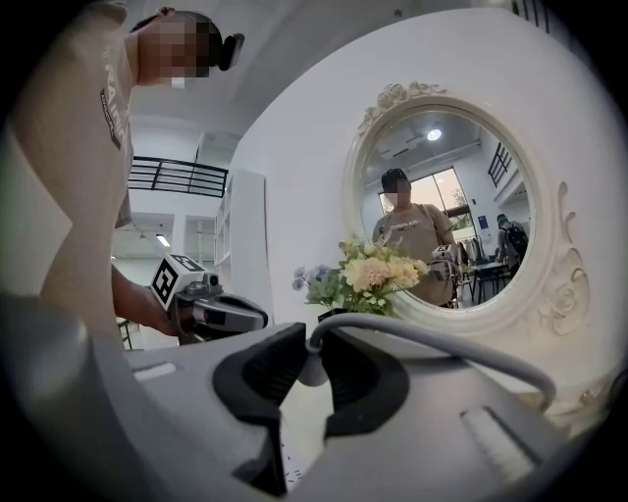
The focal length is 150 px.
Which is nearest the camera out of point 356,167 and point 211,277?
point 211,277
What distance separates point 184,297 from the camera, in millimeters? Just the number.
166
How far into the scene is point 243,173, counting from the camera, in millimeters? Just the number.
1035
How far from the camera would you say point 278,145 is, in millimeters? Just the number.
1002
Compare the depth of point 303,246 and point 355,250; which is closer to the camera?
point 355,250
